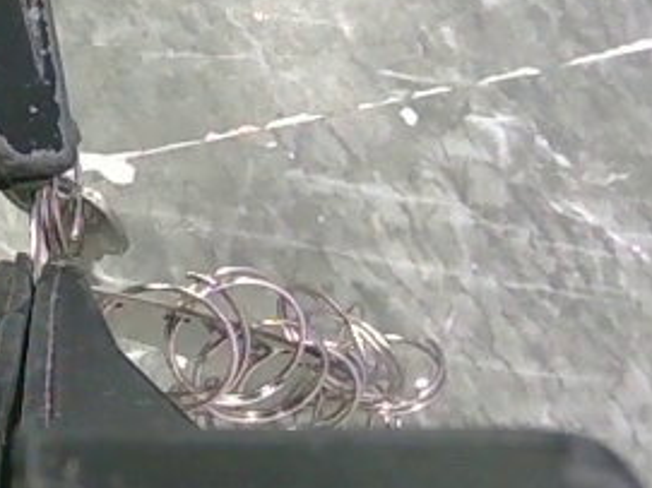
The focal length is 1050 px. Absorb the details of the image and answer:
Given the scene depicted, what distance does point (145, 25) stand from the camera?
0.438m

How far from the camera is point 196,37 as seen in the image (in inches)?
17.41

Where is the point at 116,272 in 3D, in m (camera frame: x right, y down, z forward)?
(-0.083, 0.012, 0.409)

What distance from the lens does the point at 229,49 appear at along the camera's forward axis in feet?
1.459

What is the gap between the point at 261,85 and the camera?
0.444 metres

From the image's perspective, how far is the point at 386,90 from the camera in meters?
0.458

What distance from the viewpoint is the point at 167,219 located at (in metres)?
0.420

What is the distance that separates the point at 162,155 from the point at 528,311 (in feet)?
0.521

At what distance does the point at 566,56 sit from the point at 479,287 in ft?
0.373

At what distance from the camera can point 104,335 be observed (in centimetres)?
11.1

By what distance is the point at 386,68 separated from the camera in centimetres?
46.0

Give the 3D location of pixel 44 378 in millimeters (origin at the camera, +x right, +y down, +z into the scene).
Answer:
(-26, 13, 96)

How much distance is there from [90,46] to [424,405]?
7.76 inches

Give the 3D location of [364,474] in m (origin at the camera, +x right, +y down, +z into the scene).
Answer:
(0.001, 0.007, 0.035)

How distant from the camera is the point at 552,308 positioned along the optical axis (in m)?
0.452
